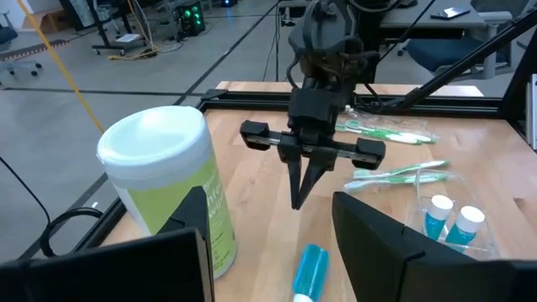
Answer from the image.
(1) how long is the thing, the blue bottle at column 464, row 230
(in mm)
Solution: around 48 mm
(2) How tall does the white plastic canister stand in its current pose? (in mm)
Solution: Its top is 213 mm up.
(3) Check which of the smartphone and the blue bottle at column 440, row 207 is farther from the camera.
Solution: The more distant is the smartphone.
